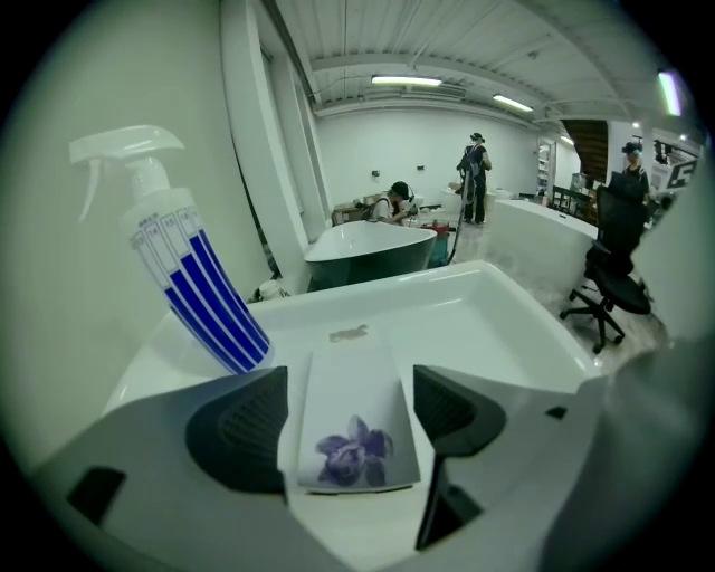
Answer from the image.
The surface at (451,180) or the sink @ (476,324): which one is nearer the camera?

the sink @ (476,324)

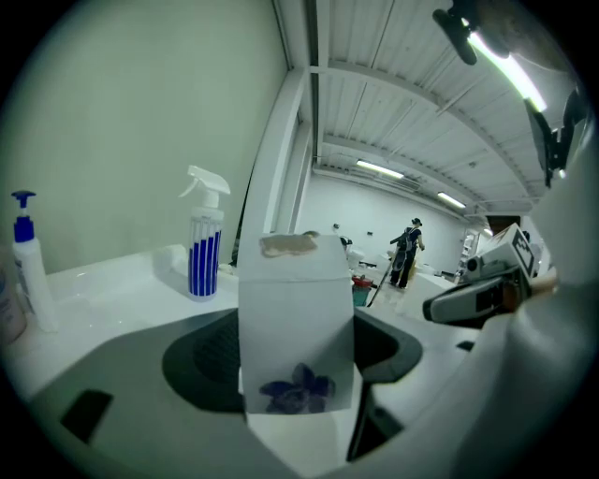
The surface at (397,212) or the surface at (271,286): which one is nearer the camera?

the surface at (271,286)

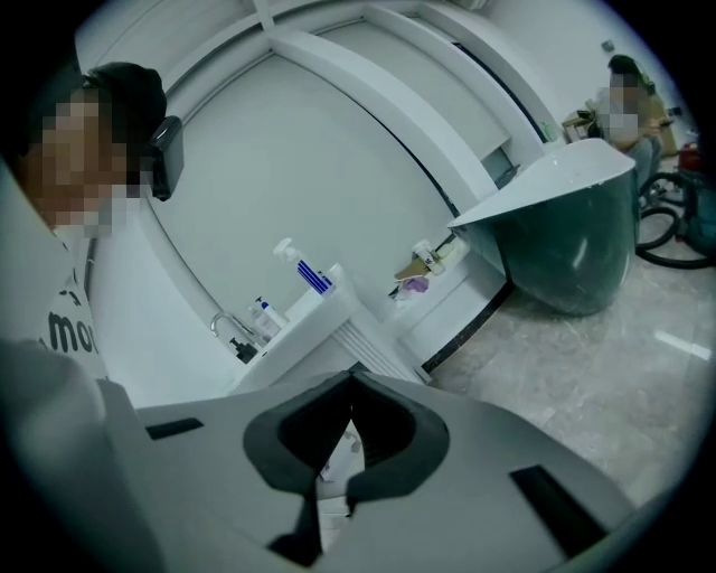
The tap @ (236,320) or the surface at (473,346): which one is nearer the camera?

the tap @ (236,320)

